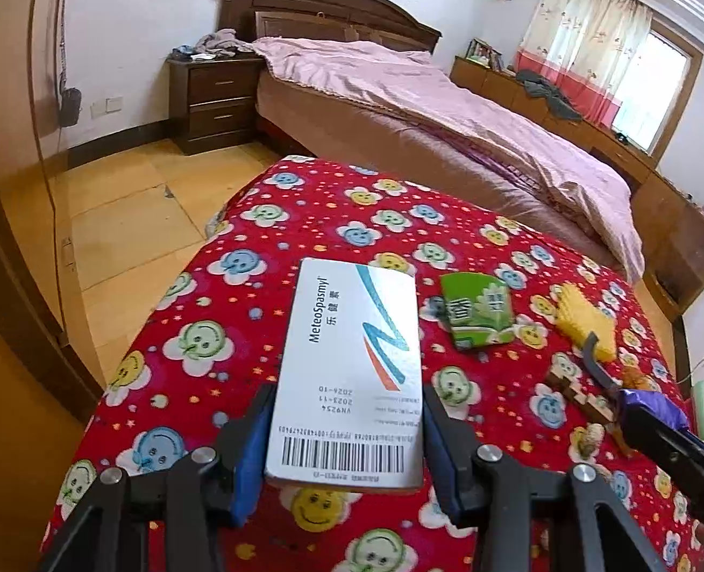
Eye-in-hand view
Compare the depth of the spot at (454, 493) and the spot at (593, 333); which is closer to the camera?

the spot at (454, 493)

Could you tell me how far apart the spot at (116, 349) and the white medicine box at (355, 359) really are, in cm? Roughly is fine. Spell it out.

eighty-eight centimetres

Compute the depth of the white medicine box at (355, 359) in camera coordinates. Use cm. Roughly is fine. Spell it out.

eleven centimetres

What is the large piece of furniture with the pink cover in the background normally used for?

It is normally used for sleeping on.

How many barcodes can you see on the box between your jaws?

There is one barcode on the box.

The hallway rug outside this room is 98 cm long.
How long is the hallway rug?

98 cm

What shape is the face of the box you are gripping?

Rectangular

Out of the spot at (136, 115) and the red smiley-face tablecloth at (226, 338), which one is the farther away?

the spot at (136, 115)

